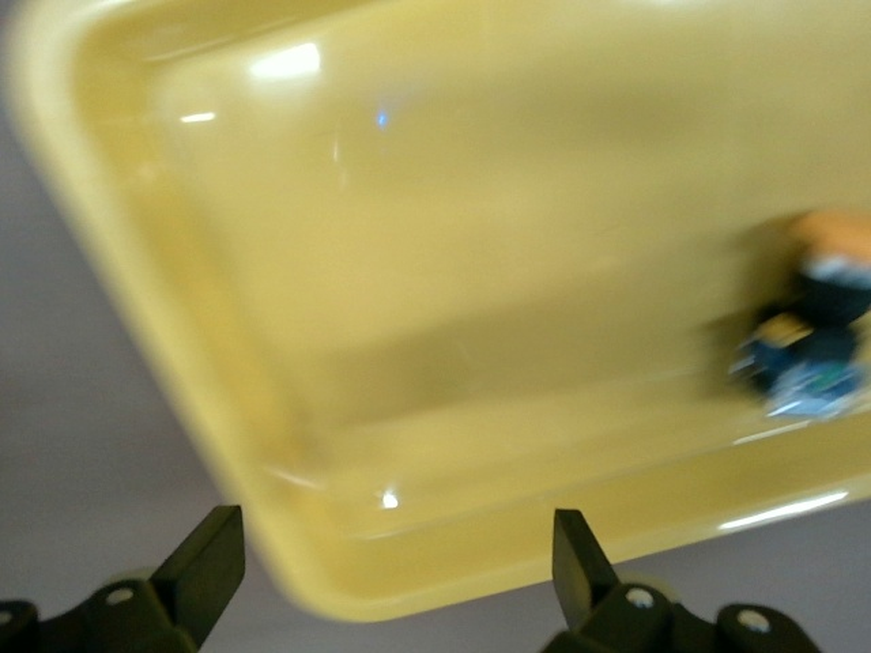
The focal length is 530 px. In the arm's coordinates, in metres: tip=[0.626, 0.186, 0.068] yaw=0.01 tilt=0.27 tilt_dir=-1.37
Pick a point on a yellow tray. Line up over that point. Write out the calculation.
Yellow tray: pixel (449, 272)
Spot straight below the gripper: (403, 402)
Gap right in the image ≈ 0.021 m
Gap up in the image ≈ 0.059 m
Image right, in the arm's axes = (cos(yaw), sin(yaw)) = (cos(0.01), sin(0.01)) = (1.000, 0.010)
Image up, in the arm's axes = (-sin(yaw), cos(yaw)) = (-0.010, 1.000)
Move = gap right × image right + gap up × image up = 0.021 × (1.000, 0.010) + 0.059 × (-0.010, 1.000) = (0.020, 0.059) m
New position = tip + move = (0.626, 0.186) + (0.020, 0.059) = (0.646, 0.245) m
Distance to move = √(0.020² + 0.059²) = 0.062 m
Already lined up (within 0.02 m)? 0.062 ≥ 0.02, so no
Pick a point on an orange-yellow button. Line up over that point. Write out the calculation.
Orange-yellow button: pixel (781, 329)
Spot straight below the gripper: (403, 402)
Gap right in the image ≈ 0.151 m
Gap up in the image ≈ 0.037 m
Image right, in the arm's axes = (cos(yaw), sin(yaw)) = (cos(0.01), sin(0.01)) = (1.000, 0.010)
Image up, in the arm's axes = (-sin(yaw), cos(yaw)) = (-0.010, 1.000)
Move = gap right × image right + gap up × image up = 0.151 × (1.000, 0.010) + 0.037 × (-0.010, 1.000) = (0.151, 0.039) m
New position = tip + move = (0.626, 0.186) + (0.151, 0.039) = (0.777, 0.225) m
Distance to move = √(0.151² + 0.039²) = 0.156 m
Already lined up (within 0.02 m)? 0.156 ≥ 0.02, so no
